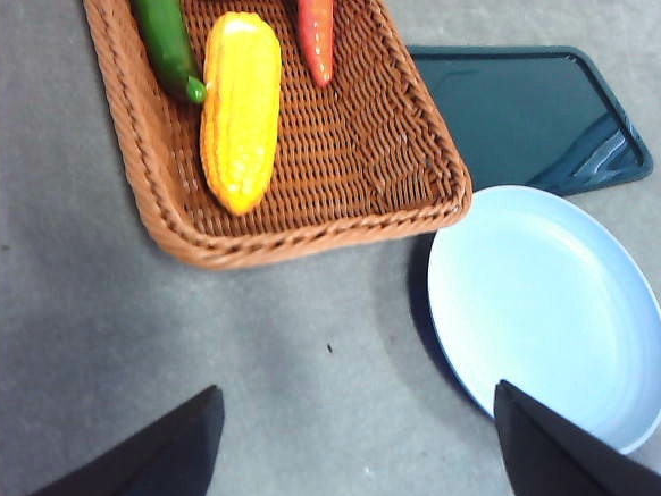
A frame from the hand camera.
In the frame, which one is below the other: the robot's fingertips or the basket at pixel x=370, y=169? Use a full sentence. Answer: The robot's fingertips appear below the basket at pixel x=370, y=169 in the frame.
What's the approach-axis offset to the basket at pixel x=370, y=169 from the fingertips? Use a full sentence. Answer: The basket lies ahead of the gripper tips, along the gripper axis, by 26.8 cm.
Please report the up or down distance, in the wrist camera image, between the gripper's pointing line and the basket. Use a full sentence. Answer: In the wrist view, the vertical jog that puts the tool tip in line with the basket is 1.1 cm up.
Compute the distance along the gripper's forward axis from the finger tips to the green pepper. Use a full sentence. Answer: The axial distance from the jaws to the green pepper is 25.7 cm.
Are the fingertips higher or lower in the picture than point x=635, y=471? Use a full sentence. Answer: In the picture, the fingertips appear higher than point x=635, y=471.
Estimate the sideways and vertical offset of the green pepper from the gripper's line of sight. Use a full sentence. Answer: Aligning the claw with the green pepper in the gripper's frame takes 12.5 cm left and 10.0 cm up.
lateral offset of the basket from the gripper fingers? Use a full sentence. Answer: In the left-right direction, the basket is displaced from the claw by 0.6 cm right.
